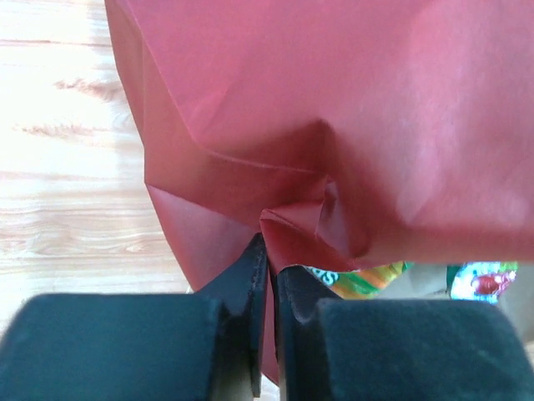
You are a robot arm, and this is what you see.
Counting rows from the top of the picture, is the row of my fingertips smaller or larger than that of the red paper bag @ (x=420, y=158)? Larger.
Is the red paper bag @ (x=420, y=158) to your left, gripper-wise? No.
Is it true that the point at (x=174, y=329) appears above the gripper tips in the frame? No.
